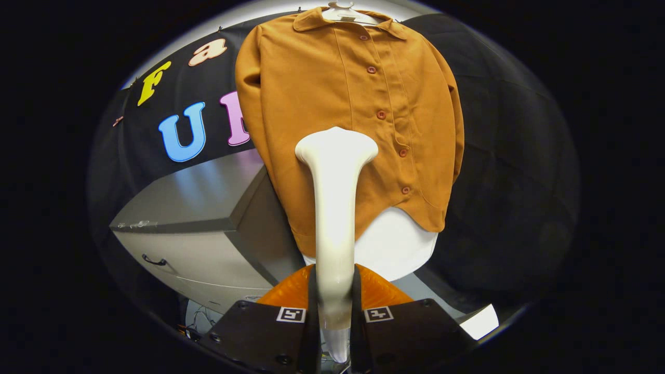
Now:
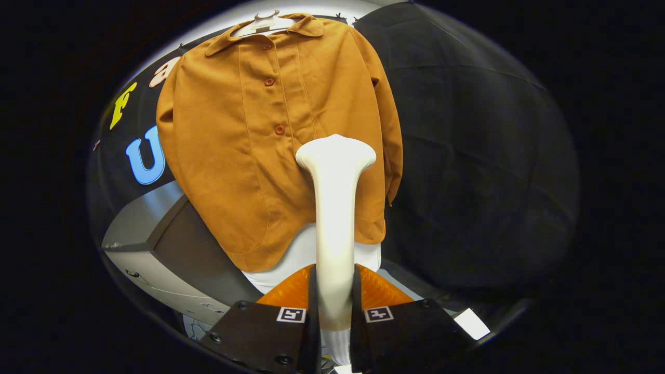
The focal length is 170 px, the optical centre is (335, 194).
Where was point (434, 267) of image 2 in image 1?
[461, 266]
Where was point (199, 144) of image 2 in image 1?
[295, 113]
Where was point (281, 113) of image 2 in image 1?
[383, 100]
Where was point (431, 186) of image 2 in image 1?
[471, 188]
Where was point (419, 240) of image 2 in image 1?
[452, 239]
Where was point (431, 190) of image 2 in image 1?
[471, 192]
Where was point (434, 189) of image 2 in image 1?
[473, 191]
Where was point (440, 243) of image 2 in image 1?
[471, 243]
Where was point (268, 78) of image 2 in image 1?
[371, 66]
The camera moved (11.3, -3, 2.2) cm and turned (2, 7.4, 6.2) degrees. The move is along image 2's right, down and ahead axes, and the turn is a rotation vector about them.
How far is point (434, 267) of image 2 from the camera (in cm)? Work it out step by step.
Same point in image 1: (461, 266)
Lens distortion: too large to triangulate
Estimated depth ≈ 62.3 cm
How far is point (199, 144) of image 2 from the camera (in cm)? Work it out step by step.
Same point in image 1: (295, 113)
Lens distortion: too large to triangulate
Estimated depth ≈ 19.3 cm
